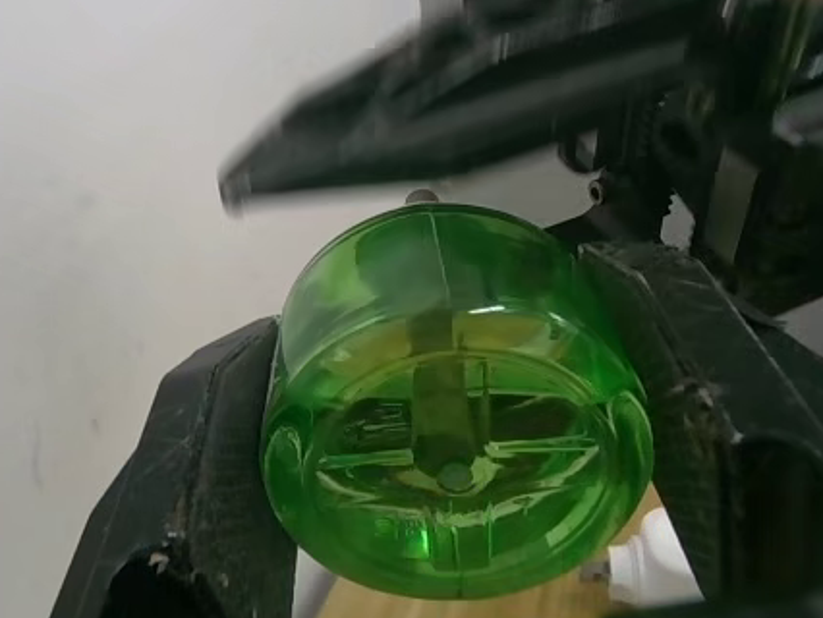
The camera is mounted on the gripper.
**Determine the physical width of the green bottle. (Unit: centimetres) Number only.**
4

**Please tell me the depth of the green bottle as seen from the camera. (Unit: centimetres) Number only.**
9

